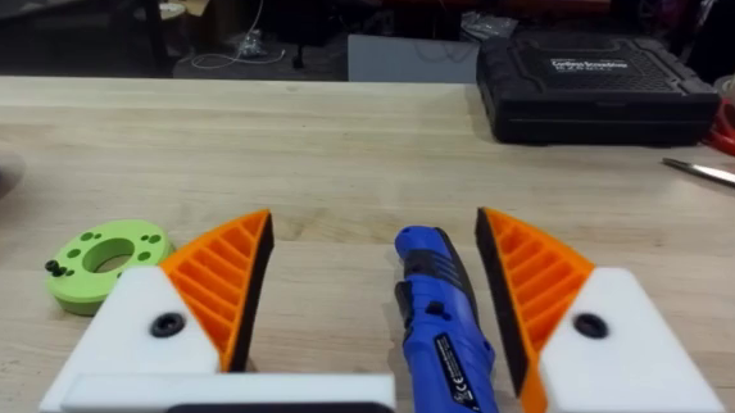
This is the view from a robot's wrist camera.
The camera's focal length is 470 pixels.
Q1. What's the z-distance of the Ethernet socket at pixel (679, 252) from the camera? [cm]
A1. This image doesn't seem to have an Ethernet socket in it.

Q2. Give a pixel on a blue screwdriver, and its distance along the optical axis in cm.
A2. (444, 317), 30.1 cm

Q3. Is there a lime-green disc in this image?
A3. yes

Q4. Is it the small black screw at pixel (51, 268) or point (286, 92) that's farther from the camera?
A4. Between the small black screw at pixel (51, 268) and point (286, 92), the object deeper in the scene is point (286, 92).

